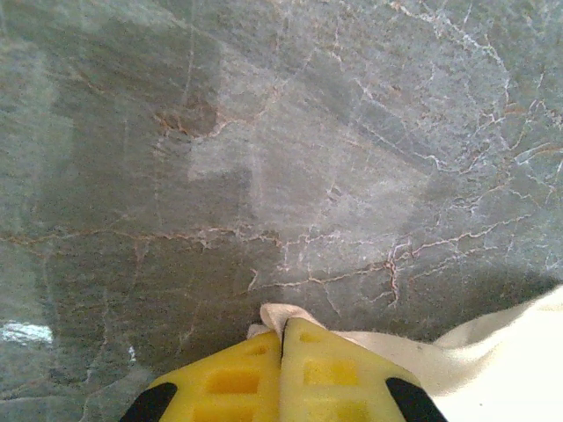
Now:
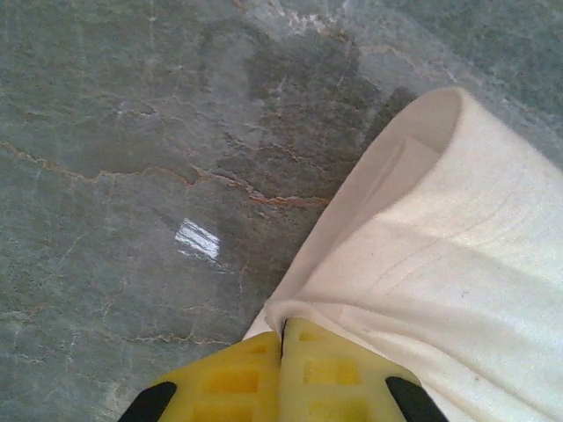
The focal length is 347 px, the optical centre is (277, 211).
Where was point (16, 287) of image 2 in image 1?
out of view
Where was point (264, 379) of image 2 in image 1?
on the gripper
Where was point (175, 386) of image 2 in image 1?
on the gripper
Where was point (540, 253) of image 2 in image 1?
out of view
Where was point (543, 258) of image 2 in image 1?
out of view
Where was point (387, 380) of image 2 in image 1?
on the gripper
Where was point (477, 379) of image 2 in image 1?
out of view
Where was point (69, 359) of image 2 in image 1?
out of view
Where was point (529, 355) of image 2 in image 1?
out of view
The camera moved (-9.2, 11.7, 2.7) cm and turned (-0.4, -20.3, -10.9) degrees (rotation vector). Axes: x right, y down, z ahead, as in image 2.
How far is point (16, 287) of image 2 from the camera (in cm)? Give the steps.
Same point in image 1: out of view, so can't triangulate
Depth by eye: about 11.7 cm
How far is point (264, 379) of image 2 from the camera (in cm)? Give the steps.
Same point in image 1: it moves with the camera, so can't triangulate
Depth by eye: about 6.5 cm
